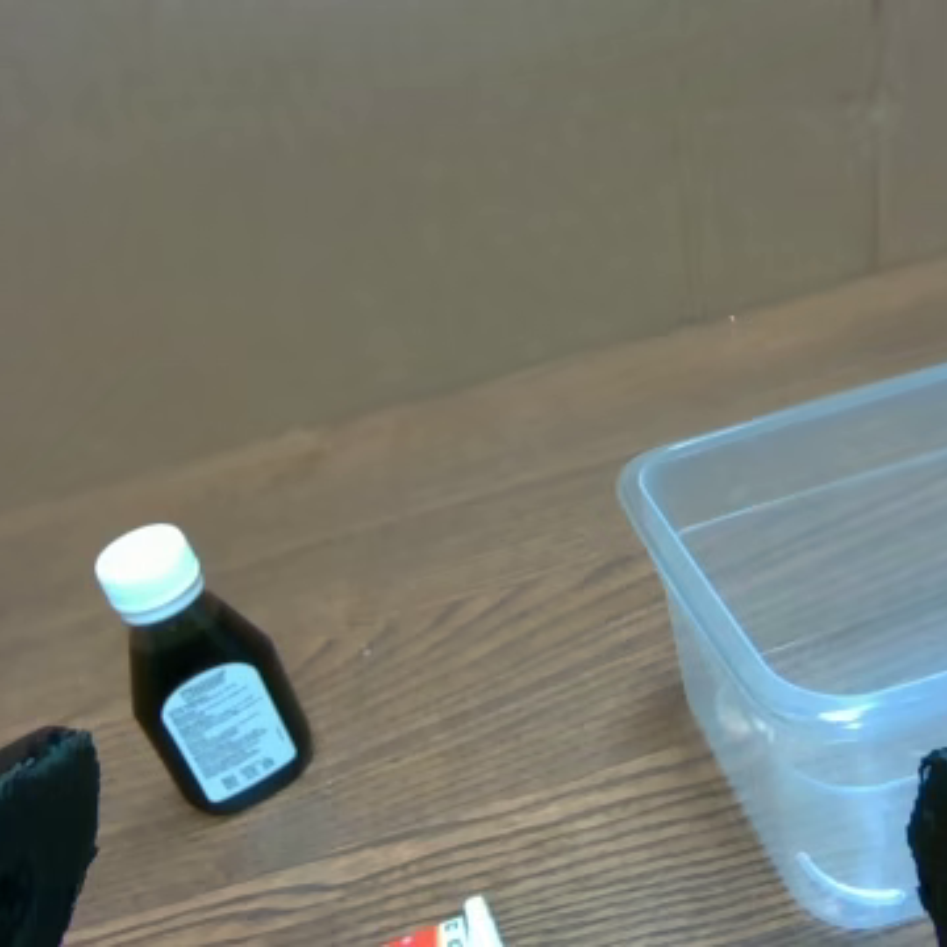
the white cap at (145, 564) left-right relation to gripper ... left
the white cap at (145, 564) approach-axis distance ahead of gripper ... 0.165 metres
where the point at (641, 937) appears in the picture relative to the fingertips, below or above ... below
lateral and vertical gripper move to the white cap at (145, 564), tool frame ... 0.116 metres left, then 0.075 metres down
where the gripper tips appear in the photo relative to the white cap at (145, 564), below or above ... below
